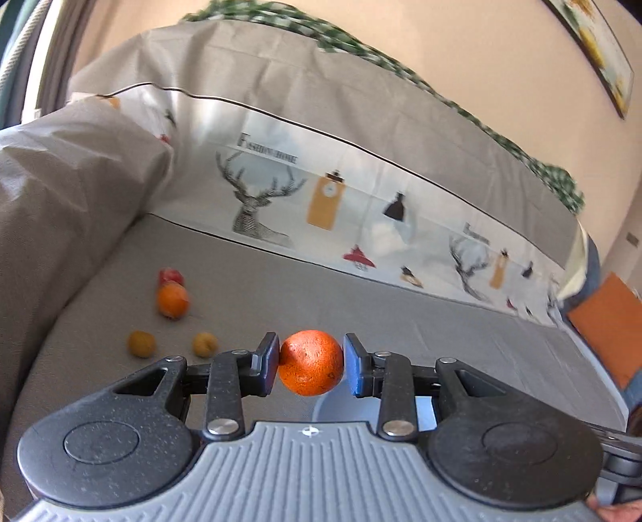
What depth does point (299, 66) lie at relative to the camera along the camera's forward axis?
1.743 ft

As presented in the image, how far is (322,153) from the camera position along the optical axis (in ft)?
1.986

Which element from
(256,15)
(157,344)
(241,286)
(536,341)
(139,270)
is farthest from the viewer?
(536,341)

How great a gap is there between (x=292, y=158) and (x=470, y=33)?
2.407ft

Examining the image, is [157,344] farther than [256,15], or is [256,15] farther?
[256,15]

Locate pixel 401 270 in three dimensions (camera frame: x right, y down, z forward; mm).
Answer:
(205, 4, 691)

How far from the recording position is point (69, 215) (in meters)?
0.196

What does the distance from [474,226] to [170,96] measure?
0.818 m

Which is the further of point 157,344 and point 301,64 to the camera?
point 301,64

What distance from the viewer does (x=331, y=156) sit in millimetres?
612

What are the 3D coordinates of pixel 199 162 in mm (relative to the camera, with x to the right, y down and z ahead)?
(-231, -212, 543)

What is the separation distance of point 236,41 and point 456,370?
68.0 centimetres

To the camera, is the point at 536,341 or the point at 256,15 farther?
the point at 536,341

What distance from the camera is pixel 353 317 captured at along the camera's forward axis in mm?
475

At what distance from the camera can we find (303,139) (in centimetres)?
58.8

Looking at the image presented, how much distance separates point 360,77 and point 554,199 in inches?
34.28

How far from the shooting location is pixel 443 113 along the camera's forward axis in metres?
0.644

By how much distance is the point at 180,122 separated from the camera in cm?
49.6

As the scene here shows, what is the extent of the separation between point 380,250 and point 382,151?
232 millimetres

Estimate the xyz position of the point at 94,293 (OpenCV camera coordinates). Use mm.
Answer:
(-237, 27, 259)

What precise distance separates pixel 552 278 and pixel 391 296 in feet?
2.966

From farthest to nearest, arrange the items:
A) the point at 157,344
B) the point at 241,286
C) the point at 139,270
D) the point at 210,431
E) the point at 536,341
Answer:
the point at 536,341
the point at 241,286
the point at 139,270
the point at 157,344
the point at 210,431

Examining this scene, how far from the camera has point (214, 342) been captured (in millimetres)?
296
